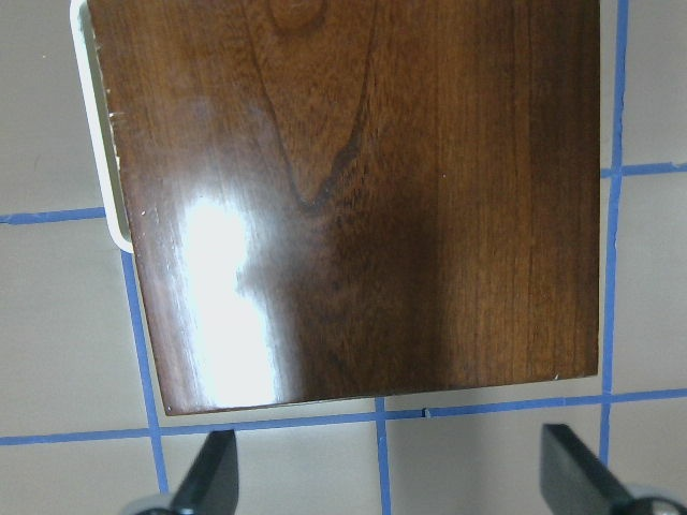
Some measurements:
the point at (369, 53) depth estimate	26 cm.
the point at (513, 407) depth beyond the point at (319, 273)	25 cm.
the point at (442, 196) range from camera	27 cm.
